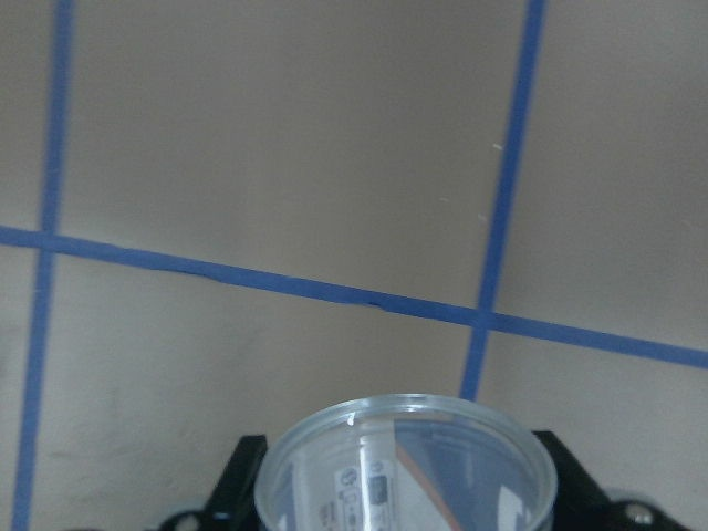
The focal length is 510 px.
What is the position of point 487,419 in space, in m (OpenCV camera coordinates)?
(0.039, 0.045, 0.151)

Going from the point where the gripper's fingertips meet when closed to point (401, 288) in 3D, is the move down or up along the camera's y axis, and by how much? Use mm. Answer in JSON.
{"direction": "up", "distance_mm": 46}

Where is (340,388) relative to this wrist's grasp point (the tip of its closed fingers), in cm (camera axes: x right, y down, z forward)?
(-2.1, 1.0, 12.5)

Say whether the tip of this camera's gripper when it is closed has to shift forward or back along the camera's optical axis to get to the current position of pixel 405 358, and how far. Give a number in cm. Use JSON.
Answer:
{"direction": "forward", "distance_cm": 12.4}

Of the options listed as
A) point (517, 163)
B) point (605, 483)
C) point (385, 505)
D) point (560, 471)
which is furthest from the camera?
point (605, 483)

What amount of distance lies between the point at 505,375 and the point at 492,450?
143 mm

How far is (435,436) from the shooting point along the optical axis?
0.156 meters

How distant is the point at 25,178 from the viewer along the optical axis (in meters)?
0.268

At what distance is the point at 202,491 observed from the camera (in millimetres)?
290

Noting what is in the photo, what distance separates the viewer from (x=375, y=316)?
0.281m

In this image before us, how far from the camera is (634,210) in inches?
10.97

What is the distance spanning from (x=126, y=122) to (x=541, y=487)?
9.89 inches

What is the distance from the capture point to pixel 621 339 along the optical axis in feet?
0.937

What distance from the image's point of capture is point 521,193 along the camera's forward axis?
10.86 inches

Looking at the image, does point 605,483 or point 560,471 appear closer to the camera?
point 560,471

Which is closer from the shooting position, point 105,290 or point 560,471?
point 560,471

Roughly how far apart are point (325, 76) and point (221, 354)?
158 mm

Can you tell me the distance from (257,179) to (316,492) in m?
0.171

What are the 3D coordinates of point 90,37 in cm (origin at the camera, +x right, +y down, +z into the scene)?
(-13.5, -11.8, 26.1)

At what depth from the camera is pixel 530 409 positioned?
0.289 meters

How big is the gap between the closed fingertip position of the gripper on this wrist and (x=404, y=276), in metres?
0.131

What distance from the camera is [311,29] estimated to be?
0.865ft

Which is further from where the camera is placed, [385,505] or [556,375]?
[556,375]

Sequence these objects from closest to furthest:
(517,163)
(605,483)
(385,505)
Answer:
(385,505), (517,163), (605,483)

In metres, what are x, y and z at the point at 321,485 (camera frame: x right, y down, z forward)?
(-0.010, 0.064, 0.150)

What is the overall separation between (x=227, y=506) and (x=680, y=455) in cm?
28.7

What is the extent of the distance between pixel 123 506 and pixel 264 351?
121mm
